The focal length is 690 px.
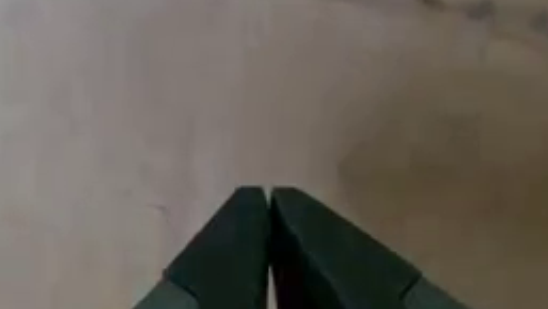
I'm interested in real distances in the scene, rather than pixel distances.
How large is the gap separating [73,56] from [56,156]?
22mm

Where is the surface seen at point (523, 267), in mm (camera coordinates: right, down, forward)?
(43, 19, 126)

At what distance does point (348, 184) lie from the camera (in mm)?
122

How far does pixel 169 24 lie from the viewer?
0.111 m

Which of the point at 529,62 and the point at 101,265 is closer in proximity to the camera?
the point at 529,62

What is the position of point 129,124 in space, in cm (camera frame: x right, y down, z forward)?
(-2.6, -0.5, 12.2)

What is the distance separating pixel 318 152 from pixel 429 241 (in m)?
0.026

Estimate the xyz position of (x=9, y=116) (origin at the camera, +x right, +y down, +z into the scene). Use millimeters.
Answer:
(-50, -7, 125)

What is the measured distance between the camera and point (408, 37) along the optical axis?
0.107 meters

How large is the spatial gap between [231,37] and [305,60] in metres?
0.013

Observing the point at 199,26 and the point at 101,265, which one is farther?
the point at 101,265

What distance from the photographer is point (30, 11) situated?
11.3 centimetres

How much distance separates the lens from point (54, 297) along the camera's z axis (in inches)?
5.81

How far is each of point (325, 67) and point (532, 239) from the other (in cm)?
4.6

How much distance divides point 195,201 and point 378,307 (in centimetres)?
6.4

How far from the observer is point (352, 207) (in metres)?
0.124

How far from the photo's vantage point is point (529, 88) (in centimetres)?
10.9

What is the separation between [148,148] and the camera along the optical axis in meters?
0.124

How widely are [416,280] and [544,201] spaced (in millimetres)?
51

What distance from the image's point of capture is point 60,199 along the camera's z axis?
13.3cm
